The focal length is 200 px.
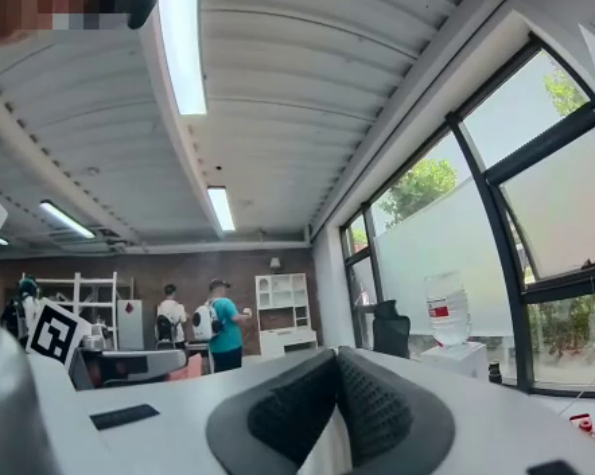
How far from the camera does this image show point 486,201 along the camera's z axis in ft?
3.674

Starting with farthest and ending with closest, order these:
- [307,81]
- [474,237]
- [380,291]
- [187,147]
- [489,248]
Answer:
[380,291], [187,147], [307,81], [474,237], [489,248]

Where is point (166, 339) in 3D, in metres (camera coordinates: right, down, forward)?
(-2.368, 1.739, 3.149)

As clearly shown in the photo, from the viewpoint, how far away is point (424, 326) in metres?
1.909

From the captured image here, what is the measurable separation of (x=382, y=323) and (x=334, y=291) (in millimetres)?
2016

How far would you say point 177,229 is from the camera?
14.458 feet

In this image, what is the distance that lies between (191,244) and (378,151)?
429.3cm

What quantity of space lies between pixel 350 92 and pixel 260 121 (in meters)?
0.968

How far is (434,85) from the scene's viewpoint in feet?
4.142

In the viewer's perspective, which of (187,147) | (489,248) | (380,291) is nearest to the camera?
(489,248)

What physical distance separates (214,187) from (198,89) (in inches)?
53.93

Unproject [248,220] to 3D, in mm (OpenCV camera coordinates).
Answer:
(-1031, -366, 4296)

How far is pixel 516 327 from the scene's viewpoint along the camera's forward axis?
827mm

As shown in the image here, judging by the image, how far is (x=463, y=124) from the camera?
1343 mm

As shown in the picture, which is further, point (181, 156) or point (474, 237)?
point (181, 156)

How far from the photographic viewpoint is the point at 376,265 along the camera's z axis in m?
2.784

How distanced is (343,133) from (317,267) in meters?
3.225

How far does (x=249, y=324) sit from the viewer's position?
4322mm

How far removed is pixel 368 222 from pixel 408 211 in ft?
2.682

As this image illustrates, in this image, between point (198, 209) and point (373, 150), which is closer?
point (373, 150)

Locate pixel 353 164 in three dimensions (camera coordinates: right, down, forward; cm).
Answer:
(72.5, -98.6, 258.4)

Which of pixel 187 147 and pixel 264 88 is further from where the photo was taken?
pixel 187 147

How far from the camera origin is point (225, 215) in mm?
3162
